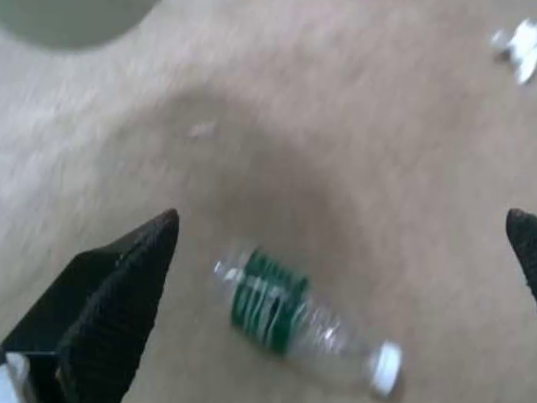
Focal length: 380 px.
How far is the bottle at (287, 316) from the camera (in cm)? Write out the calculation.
Physical size ≈ 20.5 cm
Opposite edges: (216, 264), (392, 392)
Size in pixels = √((392 - 216)² + (392 - 264)²) = 218 px
Distance = focal length × physical size / size in pixels = 380 × 20.5 / 218 = 35.7 cm
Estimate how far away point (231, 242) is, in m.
0.427
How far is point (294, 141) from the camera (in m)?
0.508
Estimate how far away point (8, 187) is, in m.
0.455
